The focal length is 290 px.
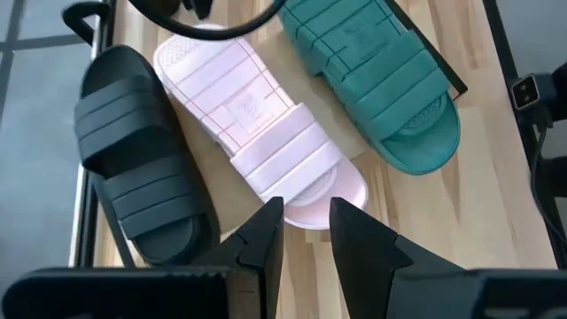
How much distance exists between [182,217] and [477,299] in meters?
0.281

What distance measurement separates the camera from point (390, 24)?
30.1 centimetres

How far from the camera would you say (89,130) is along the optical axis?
0.278 metres

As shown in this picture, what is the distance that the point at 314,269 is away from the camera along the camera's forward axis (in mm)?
452

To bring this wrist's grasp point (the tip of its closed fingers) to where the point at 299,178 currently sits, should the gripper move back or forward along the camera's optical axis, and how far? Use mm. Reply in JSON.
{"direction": "forward", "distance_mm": 172}

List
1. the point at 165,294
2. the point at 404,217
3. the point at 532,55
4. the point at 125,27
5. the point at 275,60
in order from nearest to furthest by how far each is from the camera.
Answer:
the point at 165,294 → the point at 275,60 → the point at 404,217 → the point at 125,27 → the point at 532,55

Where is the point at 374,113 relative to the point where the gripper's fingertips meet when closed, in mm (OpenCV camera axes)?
(81, -68, 185)

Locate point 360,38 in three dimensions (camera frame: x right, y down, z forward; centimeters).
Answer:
(7.9, -13.1, 30.2)

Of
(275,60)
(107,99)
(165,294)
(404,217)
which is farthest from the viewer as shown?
(404,217)

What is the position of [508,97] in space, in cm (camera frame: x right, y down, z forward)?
(37.8, -10.9, 48.1)

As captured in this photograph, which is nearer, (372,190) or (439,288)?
(439,288)

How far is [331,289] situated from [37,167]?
177.8 centimetres

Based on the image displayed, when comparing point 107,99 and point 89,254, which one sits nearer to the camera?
point 107,99

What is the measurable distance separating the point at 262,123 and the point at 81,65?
1.860 m

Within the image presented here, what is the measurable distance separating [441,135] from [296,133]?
15.7 cm

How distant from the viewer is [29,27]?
1.763 m

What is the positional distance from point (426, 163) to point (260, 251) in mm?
285

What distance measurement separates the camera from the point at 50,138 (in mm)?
1556

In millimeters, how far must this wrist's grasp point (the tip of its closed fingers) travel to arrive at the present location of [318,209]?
196

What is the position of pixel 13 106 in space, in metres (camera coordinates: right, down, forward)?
(-1.561, -0.317, 1.632)

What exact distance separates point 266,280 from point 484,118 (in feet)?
1.788

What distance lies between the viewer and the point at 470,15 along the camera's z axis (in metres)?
0.521

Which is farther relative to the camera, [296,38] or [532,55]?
[532,55]

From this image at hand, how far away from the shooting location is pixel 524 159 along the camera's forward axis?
457 mm

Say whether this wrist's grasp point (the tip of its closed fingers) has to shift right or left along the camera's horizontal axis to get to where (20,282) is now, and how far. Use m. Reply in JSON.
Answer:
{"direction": "left", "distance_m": 0.042}

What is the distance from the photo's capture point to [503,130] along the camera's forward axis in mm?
470

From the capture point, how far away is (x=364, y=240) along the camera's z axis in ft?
0.240
